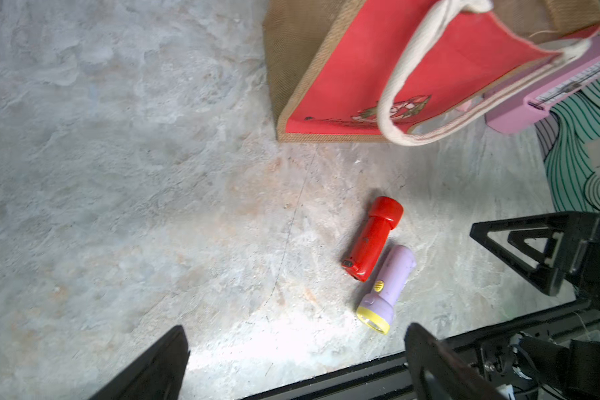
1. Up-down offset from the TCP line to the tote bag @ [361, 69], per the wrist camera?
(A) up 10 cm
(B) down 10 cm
A
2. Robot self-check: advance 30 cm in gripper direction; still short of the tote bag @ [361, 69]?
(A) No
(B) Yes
A
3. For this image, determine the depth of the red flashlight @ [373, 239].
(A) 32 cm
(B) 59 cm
A
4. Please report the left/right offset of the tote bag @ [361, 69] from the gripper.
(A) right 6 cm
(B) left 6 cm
A
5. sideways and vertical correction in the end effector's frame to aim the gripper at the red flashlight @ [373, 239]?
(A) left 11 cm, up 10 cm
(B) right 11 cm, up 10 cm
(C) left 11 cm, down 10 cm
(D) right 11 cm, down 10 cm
D
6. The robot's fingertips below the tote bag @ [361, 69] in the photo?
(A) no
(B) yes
B
